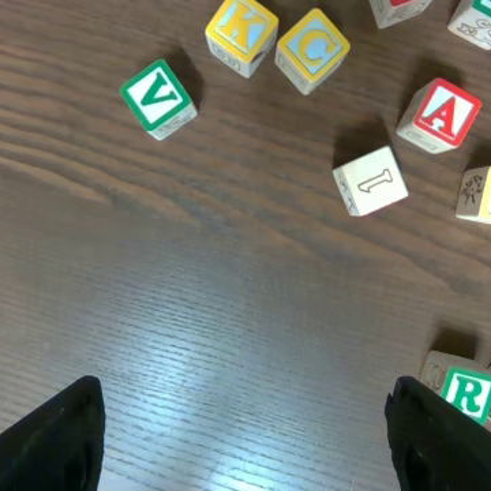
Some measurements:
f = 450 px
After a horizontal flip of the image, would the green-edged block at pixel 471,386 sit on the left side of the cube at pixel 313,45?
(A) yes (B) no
A
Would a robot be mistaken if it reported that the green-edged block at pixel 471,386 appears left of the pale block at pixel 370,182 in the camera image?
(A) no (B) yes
B
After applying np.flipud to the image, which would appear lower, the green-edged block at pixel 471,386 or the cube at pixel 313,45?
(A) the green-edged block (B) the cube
B
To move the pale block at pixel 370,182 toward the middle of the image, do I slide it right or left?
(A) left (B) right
A
